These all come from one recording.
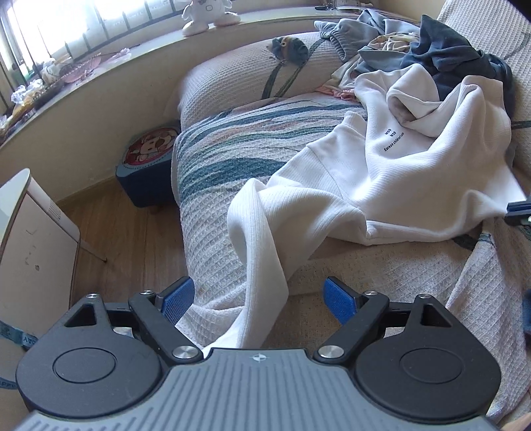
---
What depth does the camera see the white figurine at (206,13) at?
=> 562 mm.
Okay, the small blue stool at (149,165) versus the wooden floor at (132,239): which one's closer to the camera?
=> The small blue stool.
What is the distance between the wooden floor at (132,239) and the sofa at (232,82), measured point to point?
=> 632 mm.
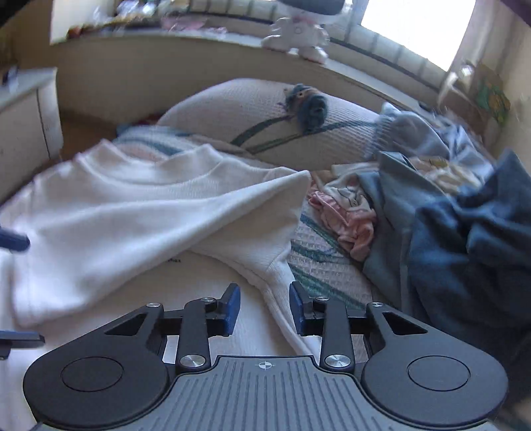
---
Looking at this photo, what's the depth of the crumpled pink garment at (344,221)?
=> 276 mm.
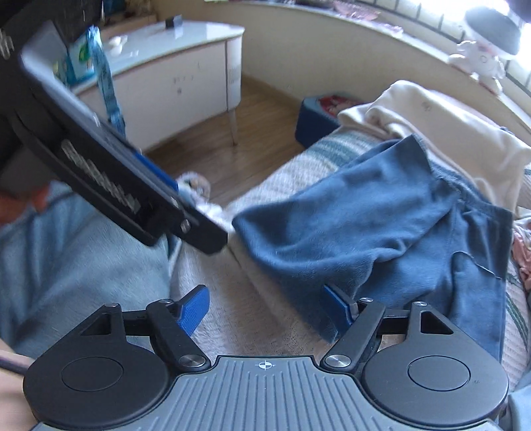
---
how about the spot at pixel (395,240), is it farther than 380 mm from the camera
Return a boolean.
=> False
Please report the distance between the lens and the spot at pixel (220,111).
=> 679 mm.
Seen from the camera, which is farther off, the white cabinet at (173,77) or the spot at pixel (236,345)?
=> The white cabinet at (173,77).
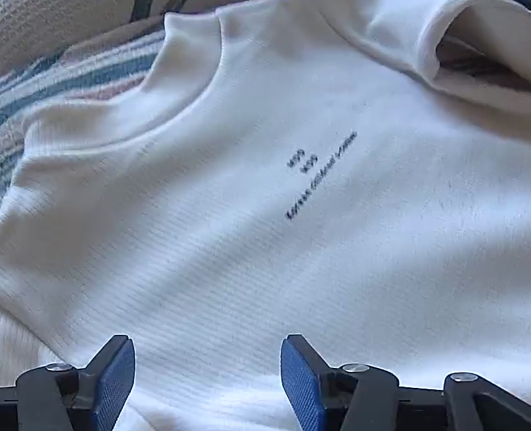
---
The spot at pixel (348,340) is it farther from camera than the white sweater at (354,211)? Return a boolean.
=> False
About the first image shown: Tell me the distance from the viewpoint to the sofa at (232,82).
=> 468 mm.
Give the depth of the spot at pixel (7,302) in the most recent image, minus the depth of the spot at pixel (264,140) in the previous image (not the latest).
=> -741 mm.
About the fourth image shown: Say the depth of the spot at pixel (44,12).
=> 385 mm.
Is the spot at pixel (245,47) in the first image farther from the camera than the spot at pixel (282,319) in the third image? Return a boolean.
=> True
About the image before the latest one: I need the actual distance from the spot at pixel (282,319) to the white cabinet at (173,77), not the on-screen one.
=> 582 mm.
